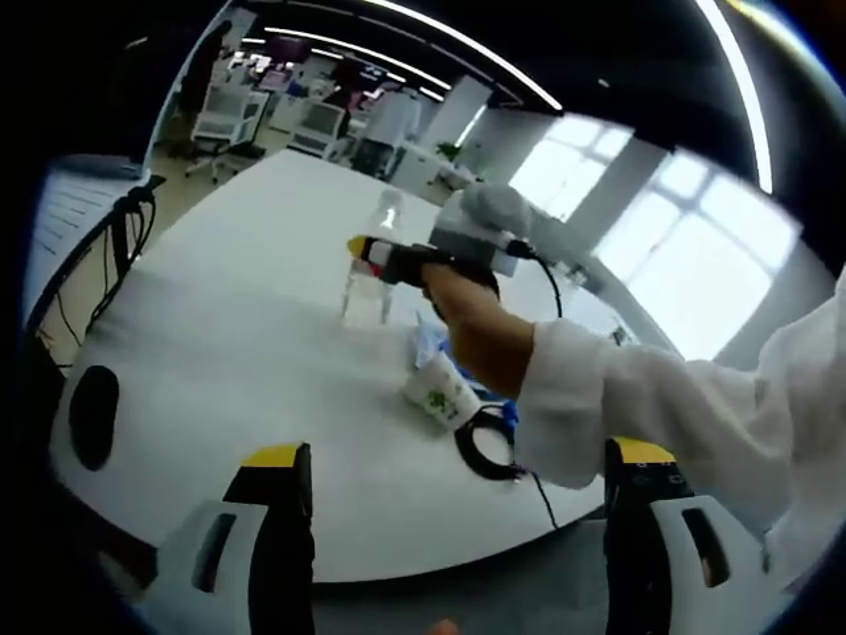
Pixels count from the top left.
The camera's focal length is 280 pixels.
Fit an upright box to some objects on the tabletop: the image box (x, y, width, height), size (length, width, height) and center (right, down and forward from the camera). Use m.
1. white paper cup: [403, 351, 78, 79], [0.080, 0.041, 0.065], [0.017, 0.099, 0.316] m

